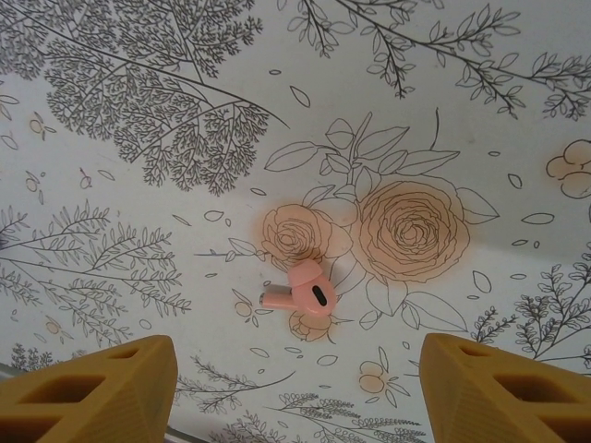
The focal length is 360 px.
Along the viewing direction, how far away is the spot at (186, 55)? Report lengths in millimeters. 123 mm
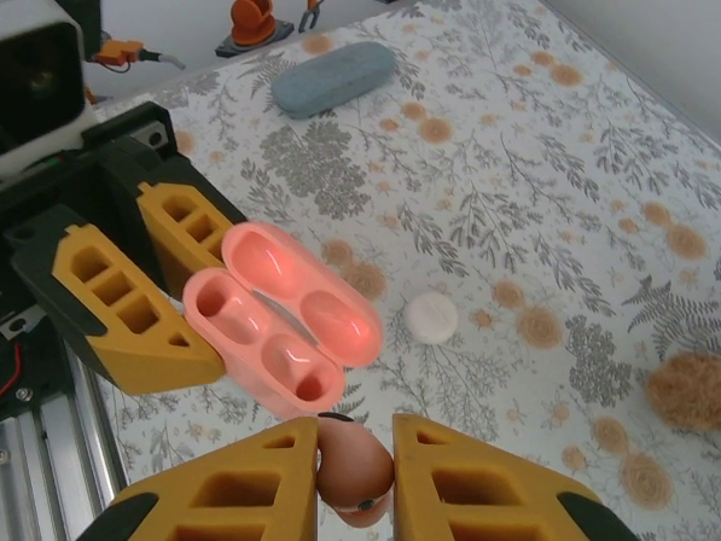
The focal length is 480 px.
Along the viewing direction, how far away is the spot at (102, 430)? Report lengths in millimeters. 402 mm
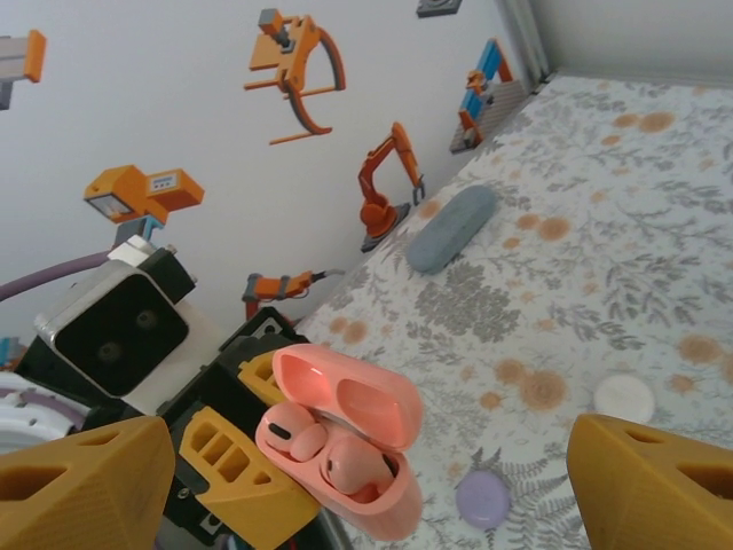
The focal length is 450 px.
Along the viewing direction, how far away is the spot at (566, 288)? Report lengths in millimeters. 520 mm
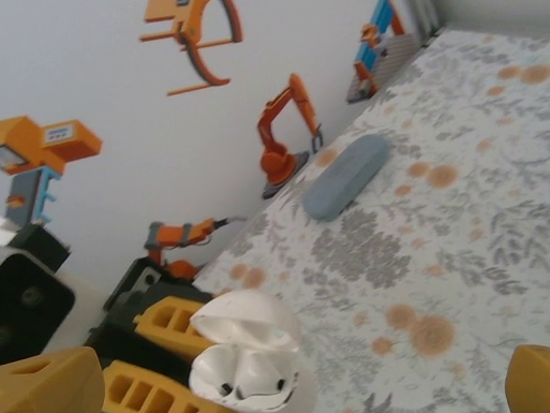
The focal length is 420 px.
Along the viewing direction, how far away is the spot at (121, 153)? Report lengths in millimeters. 656 mm
